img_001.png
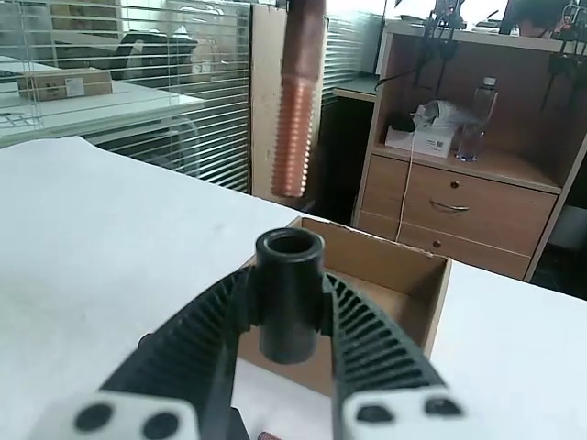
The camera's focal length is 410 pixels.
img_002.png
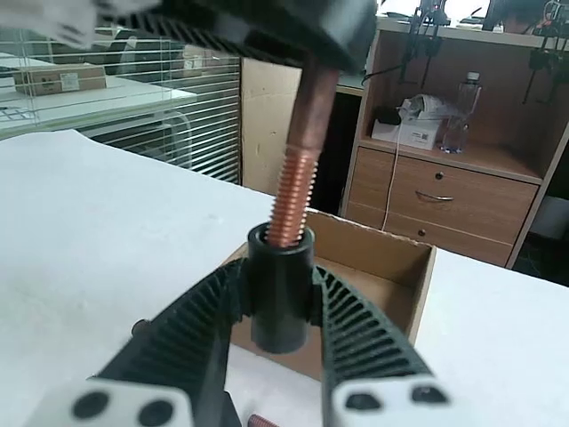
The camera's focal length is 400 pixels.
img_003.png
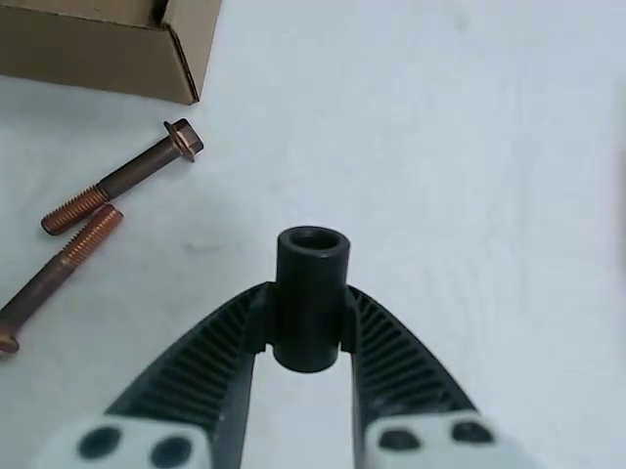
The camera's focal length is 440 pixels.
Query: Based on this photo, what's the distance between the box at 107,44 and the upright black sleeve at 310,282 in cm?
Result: About 13.1 cm apart.
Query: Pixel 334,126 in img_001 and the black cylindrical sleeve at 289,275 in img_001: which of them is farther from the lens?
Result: That would be pixel 334,126 in img_001.
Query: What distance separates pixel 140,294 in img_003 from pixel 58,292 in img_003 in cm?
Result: That's roughly 3.4 cm.
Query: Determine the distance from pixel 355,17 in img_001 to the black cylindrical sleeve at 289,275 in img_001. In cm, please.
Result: ~155.6 cm
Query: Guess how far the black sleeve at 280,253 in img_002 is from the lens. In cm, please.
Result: Somewhere near 11.7 cm.
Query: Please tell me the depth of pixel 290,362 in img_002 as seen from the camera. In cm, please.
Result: I'd estimate 29.0 cm.
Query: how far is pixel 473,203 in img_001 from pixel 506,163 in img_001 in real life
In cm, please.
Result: About 15.9 cm apart.
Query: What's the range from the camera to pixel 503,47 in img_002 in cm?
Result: I'd say 110.4 cm.
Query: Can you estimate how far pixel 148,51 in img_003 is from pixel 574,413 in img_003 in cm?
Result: It's about 23.1 cm.
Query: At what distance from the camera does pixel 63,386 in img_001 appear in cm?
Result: It's about 27.6 cm away.
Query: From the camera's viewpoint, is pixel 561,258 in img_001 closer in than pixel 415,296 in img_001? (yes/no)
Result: No.
